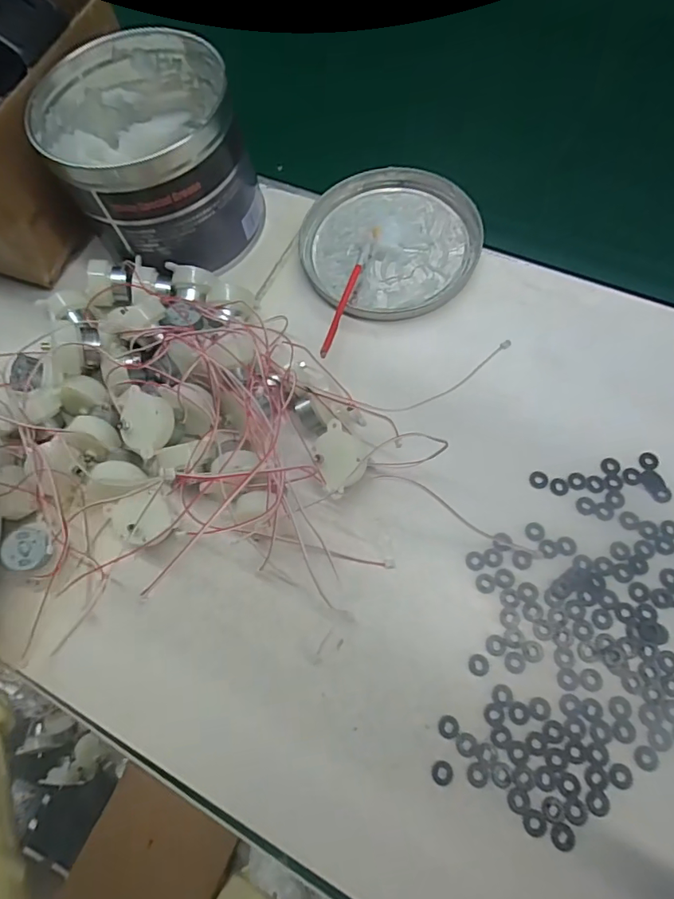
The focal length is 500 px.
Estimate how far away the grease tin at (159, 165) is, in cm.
35.8
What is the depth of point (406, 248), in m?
0.37
